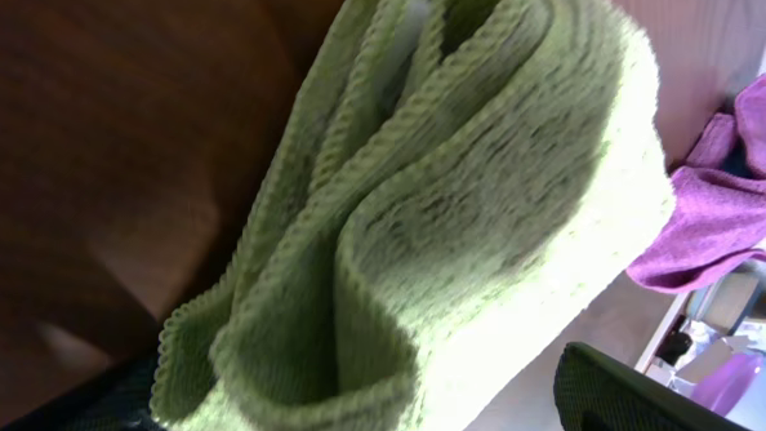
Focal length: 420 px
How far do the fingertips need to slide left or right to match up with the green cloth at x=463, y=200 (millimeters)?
Just about 21 mm right.
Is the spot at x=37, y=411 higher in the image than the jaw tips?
No.
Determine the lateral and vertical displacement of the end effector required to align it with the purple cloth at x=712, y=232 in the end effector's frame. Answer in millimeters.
It's 332 mm right and 112 mm down.
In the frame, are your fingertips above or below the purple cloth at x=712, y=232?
The fingertips appear below the purple cloth at x=712, y=232 in the frame.
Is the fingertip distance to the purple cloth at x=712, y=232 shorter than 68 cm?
yes
